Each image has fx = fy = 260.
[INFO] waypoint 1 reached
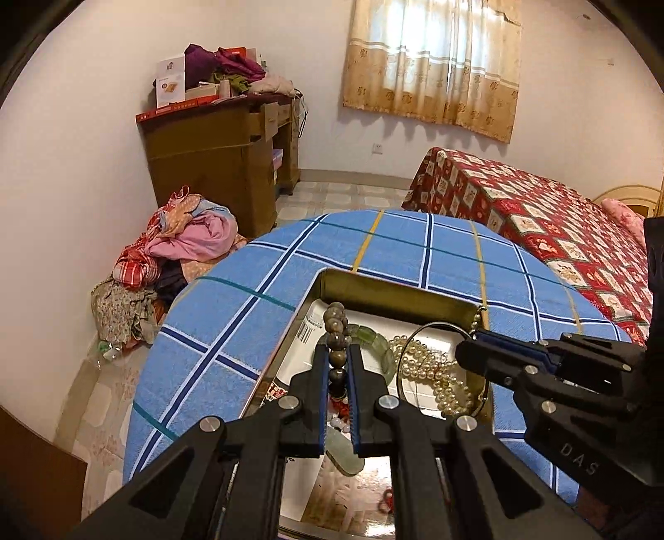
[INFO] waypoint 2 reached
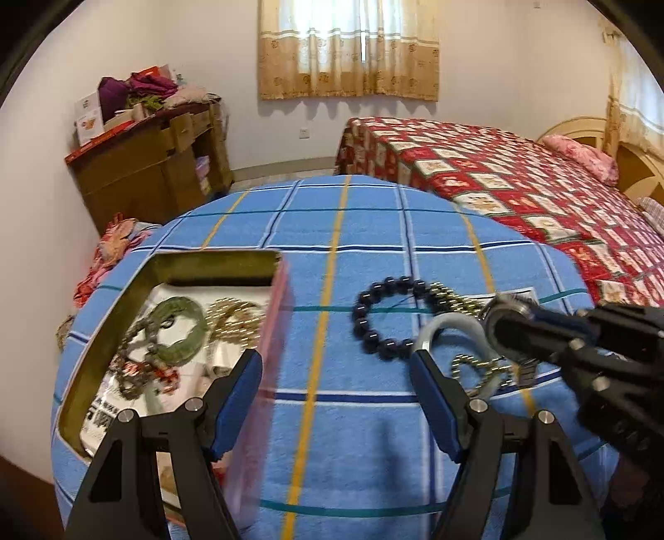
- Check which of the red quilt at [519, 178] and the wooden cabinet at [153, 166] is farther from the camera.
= wooden cabinet
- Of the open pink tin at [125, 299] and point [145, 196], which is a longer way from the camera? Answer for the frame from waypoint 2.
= point [145, 196]
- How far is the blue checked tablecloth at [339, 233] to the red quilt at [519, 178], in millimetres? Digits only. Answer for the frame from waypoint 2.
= 537
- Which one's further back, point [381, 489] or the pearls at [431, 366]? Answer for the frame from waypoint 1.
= pearls at [431, 366]
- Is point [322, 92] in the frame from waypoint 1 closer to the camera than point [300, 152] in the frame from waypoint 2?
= Yes
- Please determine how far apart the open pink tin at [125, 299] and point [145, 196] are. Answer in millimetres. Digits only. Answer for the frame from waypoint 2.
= 1076
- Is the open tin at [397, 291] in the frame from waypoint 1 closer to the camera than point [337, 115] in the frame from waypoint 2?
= Yes
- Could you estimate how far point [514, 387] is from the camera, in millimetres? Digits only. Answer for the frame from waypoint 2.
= 147
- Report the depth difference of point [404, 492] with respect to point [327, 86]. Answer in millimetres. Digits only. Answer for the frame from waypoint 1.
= -1539
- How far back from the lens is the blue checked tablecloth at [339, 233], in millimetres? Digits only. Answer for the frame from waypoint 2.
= 285
